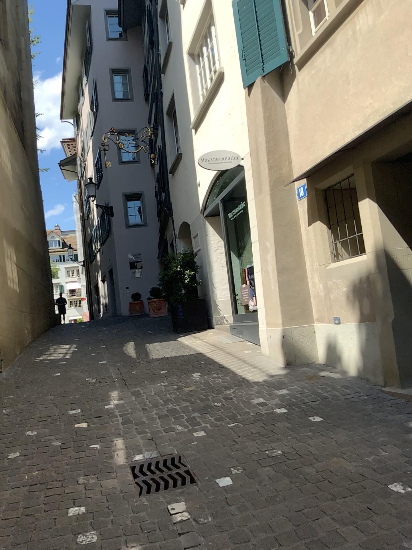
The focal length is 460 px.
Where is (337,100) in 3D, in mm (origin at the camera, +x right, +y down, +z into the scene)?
(1336, -1769, 4699)

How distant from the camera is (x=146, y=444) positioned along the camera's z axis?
3475 mm

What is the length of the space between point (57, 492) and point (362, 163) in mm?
3821

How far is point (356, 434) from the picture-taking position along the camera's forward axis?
10.7 ft

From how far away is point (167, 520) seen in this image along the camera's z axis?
246 centimetres

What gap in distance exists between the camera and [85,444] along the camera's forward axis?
354cm

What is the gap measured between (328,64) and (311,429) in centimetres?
374

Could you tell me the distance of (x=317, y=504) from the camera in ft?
8.00

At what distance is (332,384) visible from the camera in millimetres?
4504

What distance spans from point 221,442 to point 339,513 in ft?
3.93

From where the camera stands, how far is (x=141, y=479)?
9.64 feet

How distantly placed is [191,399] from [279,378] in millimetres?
1074

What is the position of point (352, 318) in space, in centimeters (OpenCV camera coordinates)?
(150, 46, 473)

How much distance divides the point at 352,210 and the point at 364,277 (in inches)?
29.8

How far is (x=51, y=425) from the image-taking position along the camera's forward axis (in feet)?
13.1

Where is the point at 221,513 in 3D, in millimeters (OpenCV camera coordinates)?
(77, 1301, 2482)

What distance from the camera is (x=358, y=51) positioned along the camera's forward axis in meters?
4.37
